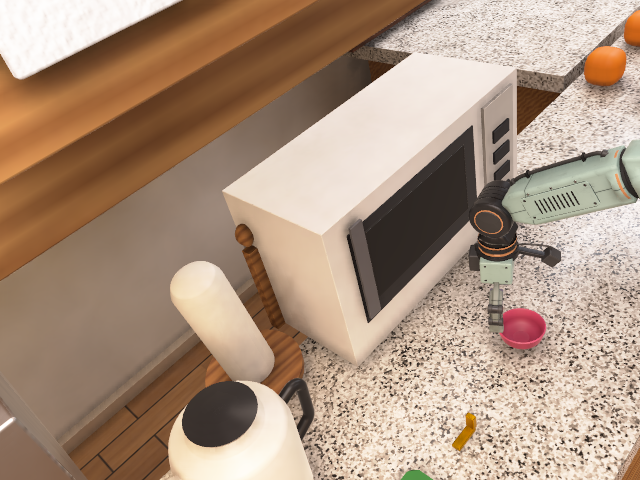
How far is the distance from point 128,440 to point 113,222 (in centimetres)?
83.4

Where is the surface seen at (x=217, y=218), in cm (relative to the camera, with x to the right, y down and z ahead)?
(-42.6, -8.9, 244.6)

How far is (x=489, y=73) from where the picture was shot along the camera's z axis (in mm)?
1212

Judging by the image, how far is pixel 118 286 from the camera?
2207mm

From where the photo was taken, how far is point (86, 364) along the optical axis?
7.277 feet

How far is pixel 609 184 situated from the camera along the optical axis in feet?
2.56

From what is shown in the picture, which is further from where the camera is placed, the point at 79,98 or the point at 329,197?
the point at 329,197

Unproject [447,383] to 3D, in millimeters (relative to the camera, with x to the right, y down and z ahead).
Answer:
(232, 261, 1071)

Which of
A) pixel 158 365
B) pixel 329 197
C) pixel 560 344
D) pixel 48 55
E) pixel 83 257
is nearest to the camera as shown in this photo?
pixel 48 55

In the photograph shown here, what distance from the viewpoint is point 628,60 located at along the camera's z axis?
1.80 m

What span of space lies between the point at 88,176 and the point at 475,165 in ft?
3.21

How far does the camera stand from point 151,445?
219.4cm

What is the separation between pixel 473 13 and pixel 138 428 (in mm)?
2085

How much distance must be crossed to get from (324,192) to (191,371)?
163.7 cm

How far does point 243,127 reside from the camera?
2388 mm

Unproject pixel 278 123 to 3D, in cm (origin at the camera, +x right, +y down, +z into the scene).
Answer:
(-17.8, -49.9, 251.7)

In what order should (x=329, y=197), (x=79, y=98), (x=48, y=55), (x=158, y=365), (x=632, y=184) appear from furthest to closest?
(x=158, y=365), (x=329, y=197), (x=632, y=184), (x=79, y=98), (x=48, y=55)

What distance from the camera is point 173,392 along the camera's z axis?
236.5cm

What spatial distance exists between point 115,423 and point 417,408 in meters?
1.65

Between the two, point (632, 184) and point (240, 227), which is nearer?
point (632, 184)

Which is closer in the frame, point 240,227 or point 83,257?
point 240,227

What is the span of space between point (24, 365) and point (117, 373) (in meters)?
0.38

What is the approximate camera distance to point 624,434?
931mm
